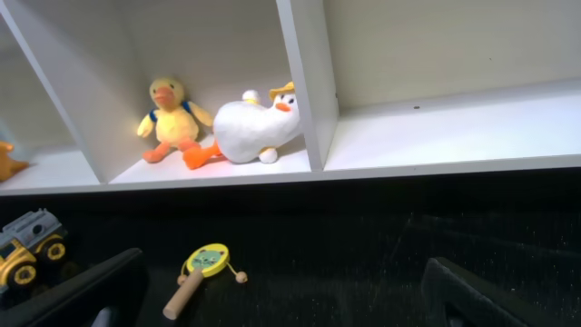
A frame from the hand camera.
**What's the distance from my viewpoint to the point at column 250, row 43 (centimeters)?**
about 44.0 cm

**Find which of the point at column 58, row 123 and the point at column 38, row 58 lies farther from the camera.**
the point at column 58, row 123

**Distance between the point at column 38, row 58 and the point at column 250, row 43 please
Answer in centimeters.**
about 26.0 cm

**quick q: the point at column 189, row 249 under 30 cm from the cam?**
no

